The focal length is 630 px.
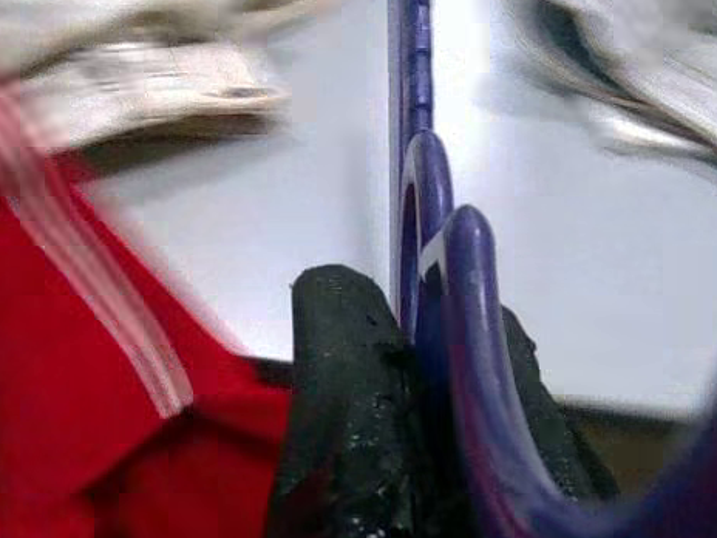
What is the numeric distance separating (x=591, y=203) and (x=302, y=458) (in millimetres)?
271

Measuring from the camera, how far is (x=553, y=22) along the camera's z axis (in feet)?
1.29

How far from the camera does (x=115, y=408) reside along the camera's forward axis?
209 mm

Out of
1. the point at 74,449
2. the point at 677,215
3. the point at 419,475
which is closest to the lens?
the point at 419,475

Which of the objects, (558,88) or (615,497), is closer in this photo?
(615,497)

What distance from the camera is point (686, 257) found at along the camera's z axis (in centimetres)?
26.4

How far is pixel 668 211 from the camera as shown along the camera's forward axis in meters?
0.29

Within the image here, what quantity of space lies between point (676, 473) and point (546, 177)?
0.28 metres

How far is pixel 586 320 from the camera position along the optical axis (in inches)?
9.20

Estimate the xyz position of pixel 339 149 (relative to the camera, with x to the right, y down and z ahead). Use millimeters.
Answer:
(-10, -67, 350)

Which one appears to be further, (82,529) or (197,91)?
(197,91)

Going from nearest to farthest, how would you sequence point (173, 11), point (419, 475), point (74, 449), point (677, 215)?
point (419, 475) < point (74, 449) < point (677, 215) < point (173, 11)

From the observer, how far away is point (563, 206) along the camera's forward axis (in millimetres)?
299

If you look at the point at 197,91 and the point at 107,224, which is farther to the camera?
the point at 197,91

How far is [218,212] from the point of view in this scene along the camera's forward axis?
0.992ft

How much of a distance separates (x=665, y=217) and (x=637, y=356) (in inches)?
3.92

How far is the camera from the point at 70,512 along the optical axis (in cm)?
20.4

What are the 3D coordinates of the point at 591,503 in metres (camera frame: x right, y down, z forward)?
(0.023, 0.023, 0.061)

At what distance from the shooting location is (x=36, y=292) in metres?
0.21

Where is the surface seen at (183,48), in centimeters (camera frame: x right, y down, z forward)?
(-10.6, -13.4, 38.2)

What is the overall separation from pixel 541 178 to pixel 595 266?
7.5cm

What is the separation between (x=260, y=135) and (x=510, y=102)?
15.8 cm

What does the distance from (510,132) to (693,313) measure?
0.539ft
